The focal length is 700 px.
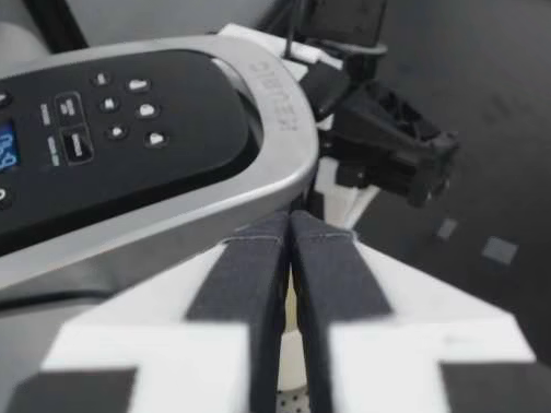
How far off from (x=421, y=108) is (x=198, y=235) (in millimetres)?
408

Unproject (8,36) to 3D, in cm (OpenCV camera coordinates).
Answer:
(-13.0, -8.3, 34.2)

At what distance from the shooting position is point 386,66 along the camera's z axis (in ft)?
2.135

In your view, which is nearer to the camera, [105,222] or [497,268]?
[105,222]

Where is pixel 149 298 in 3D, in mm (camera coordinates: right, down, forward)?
(-14, 10, 77)

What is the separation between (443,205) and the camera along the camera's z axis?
56.4 cm

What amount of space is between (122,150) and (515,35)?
497mm

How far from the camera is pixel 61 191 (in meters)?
0.248

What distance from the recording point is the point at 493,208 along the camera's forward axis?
55.5 centimetres

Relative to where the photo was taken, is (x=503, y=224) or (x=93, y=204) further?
(x=503, y=224)

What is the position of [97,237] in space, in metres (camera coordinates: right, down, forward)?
(-0.061, 0.011, 0.243)

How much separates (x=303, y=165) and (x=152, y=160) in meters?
0.056

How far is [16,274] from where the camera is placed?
23.7 centimetres

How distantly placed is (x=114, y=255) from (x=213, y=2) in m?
0.413

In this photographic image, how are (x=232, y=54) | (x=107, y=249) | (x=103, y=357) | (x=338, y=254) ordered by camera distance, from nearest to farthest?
(x=103, y=357)
(x=338, y=254)
(x=107, y=249)
(x=232, y=54)

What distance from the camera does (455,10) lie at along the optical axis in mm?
673

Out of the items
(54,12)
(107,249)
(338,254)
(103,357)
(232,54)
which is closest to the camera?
(103,357)

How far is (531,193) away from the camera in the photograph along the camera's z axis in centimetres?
55.5

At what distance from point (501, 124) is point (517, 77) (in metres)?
0.055

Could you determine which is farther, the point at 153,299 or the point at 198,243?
the point at 198,243

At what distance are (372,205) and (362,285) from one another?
1.647 ft

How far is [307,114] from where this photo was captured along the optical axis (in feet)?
0.917

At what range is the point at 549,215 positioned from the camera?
1.779 feet
